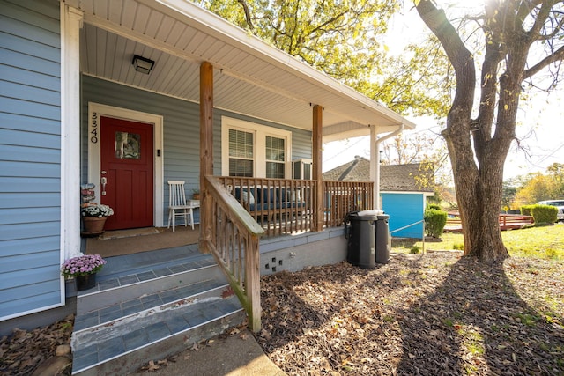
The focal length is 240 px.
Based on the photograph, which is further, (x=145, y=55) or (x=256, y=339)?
(x=145, y=55)

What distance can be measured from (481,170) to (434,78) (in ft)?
19.4

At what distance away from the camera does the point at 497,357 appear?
6.61 feet

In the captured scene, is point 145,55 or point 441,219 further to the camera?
point 441,219

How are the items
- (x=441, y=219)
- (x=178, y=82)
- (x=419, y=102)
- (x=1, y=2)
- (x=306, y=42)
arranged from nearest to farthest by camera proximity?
(x=1, y=2)
(x=178, y=82)
(x=306, y=42)
(x=419, y=102)
(x=441, y=219)

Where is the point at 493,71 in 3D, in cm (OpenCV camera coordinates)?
(419, -231, 477)

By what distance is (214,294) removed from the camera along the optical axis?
2.59m

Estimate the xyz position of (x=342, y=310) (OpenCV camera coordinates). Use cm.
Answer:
(69, 141, 276)

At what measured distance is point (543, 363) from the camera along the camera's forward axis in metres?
1.94

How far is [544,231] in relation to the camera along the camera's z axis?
9336 mm

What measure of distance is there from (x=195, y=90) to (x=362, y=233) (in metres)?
4.16

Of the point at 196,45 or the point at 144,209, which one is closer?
the point at 196,45

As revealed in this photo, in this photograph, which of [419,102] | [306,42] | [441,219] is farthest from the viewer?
[441,219]

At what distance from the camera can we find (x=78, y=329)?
1.87m

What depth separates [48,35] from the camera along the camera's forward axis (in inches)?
85.0

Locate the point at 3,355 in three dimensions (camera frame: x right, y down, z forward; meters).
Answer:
(-2.11, 1.27, 1.82)

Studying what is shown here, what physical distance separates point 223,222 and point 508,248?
6.46 m

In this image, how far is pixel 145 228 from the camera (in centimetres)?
456

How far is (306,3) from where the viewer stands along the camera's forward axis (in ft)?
21.2

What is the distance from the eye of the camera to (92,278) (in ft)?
7.32

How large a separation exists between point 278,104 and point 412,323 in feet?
15.0

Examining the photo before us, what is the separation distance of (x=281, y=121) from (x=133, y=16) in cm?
455

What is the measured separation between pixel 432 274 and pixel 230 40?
449cm
